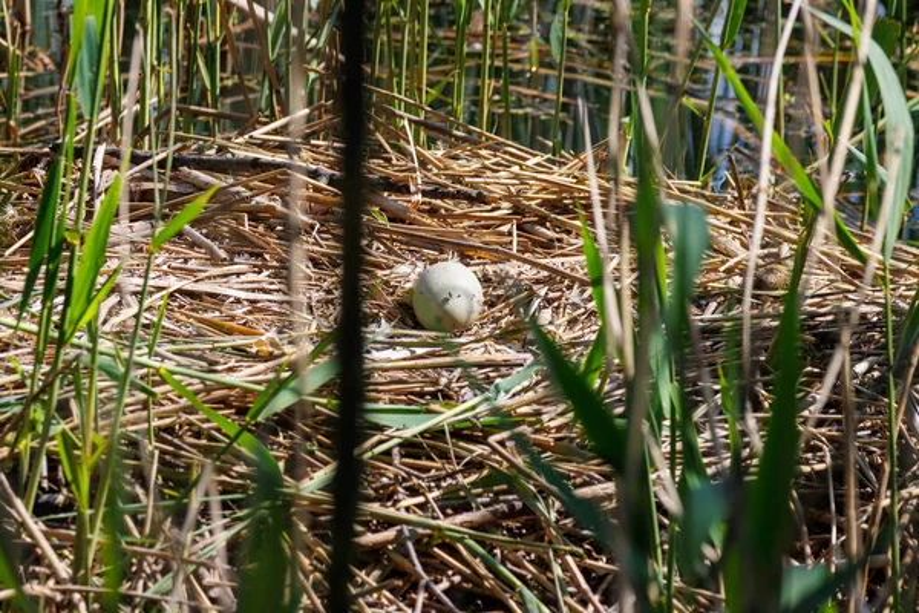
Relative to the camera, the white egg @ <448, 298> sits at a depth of 2.06m.
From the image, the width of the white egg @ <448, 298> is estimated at 0.08m.
